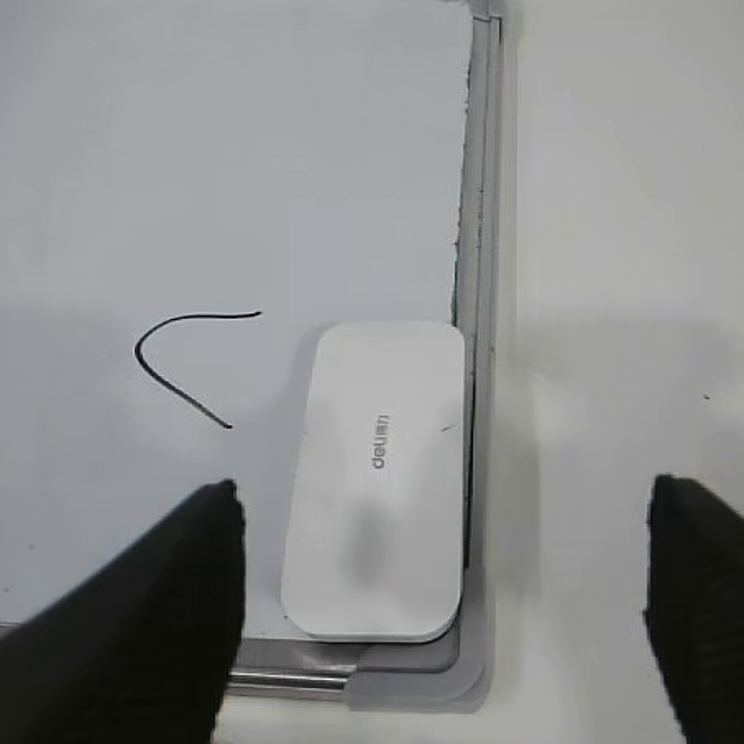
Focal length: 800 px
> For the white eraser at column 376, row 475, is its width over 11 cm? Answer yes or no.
No
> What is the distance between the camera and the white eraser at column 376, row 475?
Approximately 277 mm
